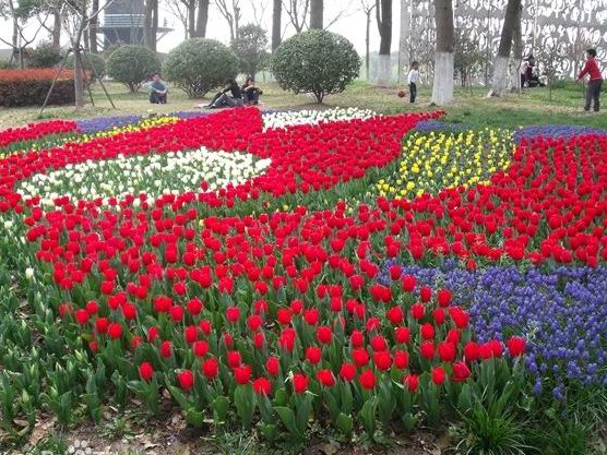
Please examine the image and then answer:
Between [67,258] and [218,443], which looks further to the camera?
[67,258]

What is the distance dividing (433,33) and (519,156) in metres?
22.6

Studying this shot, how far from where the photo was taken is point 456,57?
89.2ft

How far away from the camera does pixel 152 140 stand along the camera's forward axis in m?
10.6

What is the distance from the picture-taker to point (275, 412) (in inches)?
123

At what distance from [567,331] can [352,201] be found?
3499 mm

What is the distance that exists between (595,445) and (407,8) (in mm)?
29913

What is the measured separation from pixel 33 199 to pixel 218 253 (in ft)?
9.54

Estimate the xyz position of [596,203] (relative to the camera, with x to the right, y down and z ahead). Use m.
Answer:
(2.44, -0.20, 5.45)

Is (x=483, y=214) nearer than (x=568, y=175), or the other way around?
(x=483, y=214)

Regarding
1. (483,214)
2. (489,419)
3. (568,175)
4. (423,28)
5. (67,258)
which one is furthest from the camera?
(423,28)

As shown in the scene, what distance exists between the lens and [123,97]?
26.2m

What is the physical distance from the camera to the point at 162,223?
514 centimetres

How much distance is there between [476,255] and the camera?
4753 millimetres

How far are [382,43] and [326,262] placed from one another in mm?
22394

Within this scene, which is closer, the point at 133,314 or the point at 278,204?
the point at 133,314

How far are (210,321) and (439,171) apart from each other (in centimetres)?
519

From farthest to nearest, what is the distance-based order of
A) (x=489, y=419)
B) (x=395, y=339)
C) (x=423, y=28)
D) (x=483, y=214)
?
(x=423, y=28) > (x=483, y=214) > (x=395, y=339) > (x=489, y=419)

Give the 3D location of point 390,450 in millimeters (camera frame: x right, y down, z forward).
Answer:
(404, 1037, 3059)

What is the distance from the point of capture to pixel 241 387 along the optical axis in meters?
3.04

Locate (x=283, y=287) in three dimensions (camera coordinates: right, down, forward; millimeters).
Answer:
(-128, 382, 4189)

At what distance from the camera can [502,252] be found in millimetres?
4670

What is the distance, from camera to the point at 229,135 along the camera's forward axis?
36.5 ft
